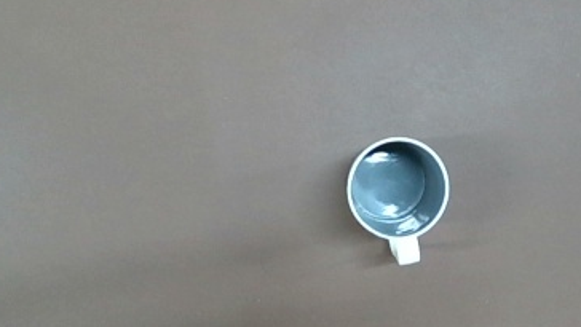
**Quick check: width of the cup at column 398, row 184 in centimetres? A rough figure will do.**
10 cm

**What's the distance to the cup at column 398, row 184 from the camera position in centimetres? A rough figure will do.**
59 cm

